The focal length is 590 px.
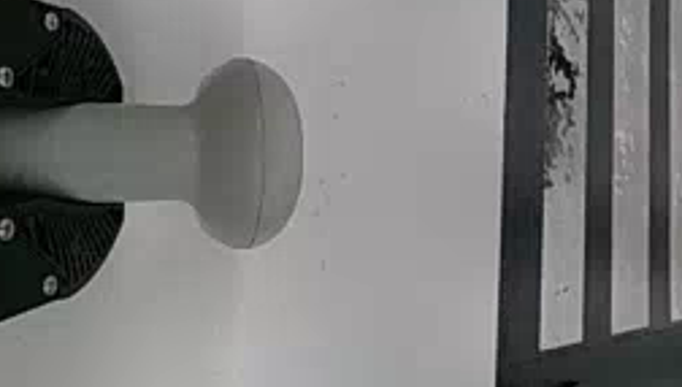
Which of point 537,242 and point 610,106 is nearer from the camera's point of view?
point 537,242

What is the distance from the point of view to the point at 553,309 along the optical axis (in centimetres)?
238.4

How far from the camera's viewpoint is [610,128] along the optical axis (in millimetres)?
2853

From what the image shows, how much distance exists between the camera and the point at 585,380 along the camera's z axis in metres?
2.621

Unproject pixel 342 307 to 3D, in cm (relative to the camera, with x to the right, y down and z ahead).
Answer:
(0.0, 7.1, 37.9)

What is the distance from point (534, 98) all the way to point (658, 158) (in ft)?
5.103

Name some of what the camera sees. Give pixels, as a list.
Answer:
- scanner [247,152]

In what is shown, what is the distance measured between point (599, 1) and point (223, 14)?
114.07 inches

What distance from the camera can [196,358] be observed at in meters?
0.301

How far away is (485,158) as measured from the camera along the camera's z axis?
1.663 feet

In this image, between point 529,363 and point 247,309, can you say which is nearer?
point 247,309

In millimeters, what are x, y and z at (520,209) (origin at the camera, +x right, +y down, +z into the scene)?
(649, 56, 2186)

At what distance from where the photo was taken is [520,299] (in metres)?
2.183

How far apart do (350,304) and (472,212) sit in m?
0.158

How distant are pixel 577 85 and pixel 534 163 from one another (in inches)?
21.47

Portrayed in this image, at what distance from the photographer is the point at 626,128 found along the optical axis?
3020mm

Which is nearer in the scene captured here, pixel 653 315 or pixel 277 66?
pixel 277 66

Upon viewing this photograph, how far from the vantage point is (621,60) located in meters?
2.990
